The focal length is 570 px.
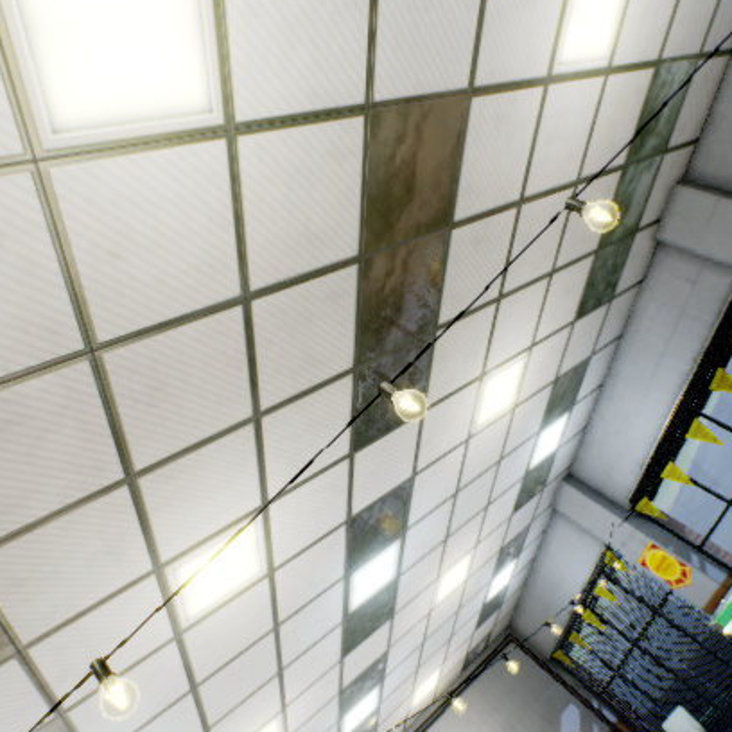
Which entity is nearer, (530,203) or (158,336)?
(158,336)

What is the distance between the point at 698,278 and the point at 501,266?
380 centimetres

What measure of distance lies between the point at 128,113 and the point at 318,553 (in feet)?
13.1

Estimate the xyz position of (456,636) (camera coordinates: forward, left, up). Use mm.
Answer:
(10188, -1667, -4976)

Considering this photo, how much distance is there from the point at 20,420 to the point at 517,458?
642cm

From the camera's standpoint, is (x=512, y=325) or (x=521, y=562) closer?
(x=512, y=325)

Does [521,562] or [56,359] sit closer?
[56,359]

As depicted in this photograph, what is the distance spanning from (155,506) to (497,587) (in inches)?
340

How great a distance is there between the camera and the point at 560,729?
11178 mm

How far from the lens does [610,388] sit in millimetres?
8861

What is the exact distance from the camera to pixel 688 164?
7.01m

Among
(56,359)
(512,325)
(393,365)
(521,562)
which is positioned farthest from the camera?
(521,562)

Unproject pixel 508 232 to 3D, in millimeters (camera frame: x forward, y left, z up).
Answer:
(4944, -1211, 1112)

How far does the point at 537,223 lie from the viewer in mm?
5206

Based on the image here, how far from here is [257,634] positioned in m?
5.18

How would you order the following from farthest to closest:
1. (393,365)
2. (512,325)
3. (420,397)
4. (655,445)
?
(655,445) > (512,325) > (420,397) > (393,365)

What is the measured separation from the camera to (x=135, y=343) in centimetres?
296

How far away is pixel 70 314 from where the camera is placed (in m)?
2.67

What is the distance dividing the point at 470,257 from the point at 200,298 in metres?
2.43

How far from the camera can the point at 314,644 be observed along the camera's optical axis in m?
6.16

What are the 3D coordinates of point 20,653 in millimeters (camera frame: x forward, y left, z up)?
(3353, 2077, -1741)

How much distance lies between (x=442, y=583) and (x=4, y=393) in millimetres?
6939

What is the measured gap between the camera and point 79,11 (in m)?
2.20
